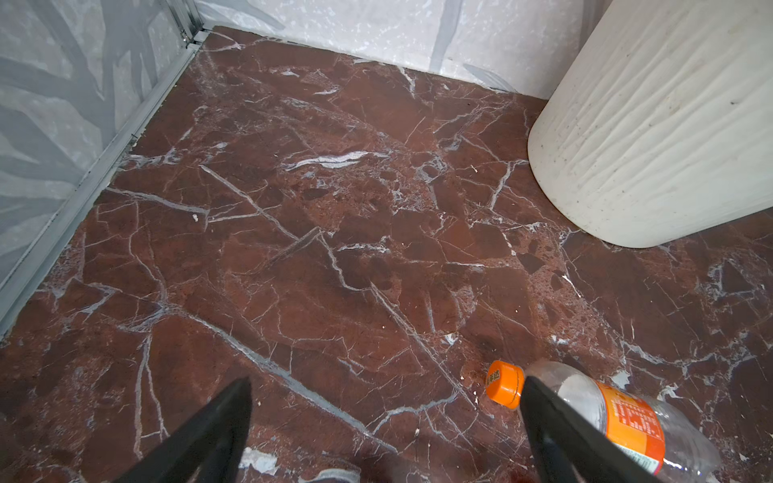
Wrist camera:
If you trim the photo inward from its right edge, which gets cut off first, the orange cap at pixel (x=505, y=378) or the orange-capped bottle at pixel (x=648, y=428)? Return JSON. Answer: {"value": "the orange-capped bottle"}
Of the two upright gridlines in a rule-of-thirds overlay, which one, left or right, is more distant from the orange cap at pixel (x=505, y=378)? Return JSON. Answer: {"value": "left"}
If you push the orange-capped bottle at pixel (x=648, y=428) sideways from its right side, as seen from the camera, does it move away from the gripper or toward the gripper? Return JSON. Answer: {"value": "toward the gripper"}
